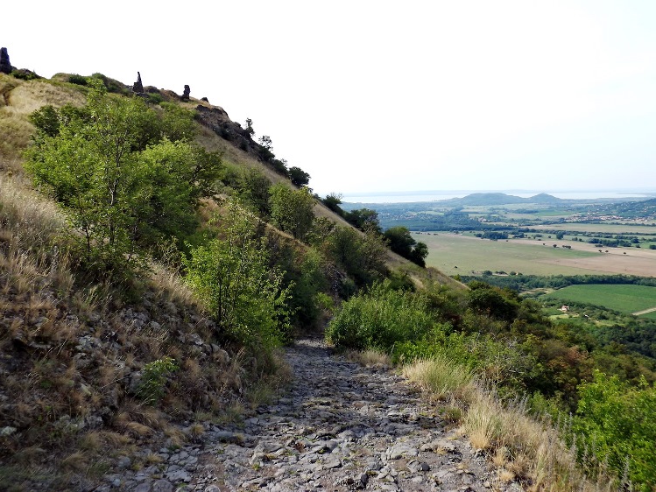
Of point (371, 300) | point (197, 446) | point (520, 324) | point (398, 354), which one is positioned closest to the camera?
point (197, 446)

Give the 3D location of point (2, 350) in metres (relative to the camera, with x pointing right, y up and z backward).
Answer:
(-3.99, -1.28, -4.44)

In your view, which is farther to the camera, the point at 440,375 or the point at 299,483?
the point at 440,375

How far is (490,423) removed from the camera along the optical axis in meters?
5.48

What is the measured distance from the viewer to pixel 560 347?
29.1 metres

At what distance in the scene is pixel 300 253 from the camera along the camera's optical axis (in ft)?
89.8

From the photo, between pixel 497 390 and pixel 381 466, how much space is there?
5.11 meters

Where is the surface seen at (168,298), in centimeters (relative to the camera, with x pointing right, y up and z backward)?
(-344, -113, -782)

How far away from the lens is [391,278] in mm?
39914

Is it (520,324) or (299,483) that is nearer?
(299,483)

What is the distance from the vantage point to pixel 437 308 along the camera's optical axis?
2821 centimetres

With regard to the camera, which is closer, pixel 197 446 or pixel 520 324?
pixel 197 446

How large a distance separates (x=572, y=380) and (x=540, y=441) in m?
19.0

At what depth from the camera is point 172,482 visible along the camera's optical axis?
4150 millimetres

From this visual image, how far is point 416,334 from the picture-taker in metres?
14.0

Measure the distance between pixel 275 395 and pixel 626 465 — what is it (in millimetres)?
5768

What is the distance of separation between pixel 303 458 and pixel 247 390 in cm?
276

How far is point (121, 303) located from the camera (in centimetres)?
665

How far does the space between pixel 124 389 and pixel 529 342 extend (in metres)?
24.9

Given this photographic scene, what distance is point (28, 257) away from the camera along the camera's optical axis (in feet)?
19.7

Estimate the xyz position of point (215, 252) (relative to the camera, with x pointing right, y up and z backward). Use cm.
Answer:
(-263, -15, -843)

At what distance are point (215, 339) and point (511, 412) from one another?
6034mm

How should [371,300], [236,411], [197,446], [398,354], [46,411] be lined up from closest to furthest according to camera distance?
[46,411], [197,446], [236,411], [398,354], [371,300]
